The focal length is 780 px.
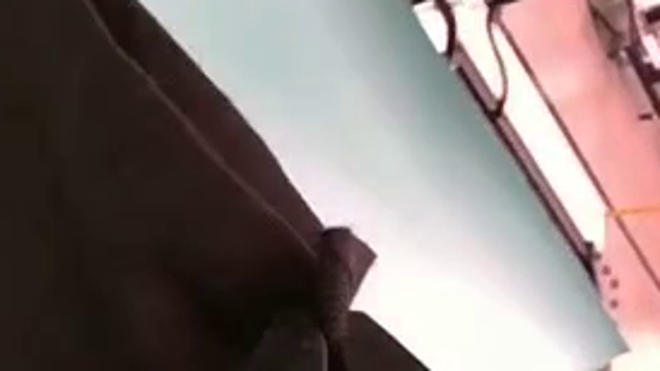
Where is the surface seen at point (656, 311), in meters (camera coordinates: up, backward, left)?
(-0.603, -3.891, -1.526)

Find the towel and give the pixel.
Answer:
(32, 232)

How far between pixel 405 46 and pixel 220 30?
18.2 cm

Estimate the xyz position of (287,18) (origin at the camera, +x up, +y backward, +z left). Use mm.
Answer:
(86, -406, 23)

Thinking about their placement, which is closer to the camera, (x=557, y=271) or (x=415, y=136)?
(x=415, y=136)

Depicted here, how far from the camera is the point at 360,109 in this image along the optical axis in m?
0.449

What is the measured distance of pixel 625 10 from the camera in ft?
14.261

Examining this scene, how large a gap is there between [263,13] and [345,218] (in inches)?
4.47

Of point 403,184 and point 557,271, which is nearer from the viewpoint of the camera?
point 403,184

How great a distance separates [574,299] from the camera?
683 mm

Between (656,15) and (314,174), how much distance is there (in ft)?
14.673

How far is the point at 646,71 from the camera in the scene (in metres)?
4.491

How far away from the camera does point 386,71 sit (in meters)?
0.484

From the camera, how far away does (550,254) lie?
25.78 inches

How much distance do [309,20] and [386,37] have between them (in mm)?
83

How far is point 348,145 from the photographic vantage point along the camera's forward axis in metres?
0.432

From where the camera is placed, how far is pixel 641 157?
4.243 metres
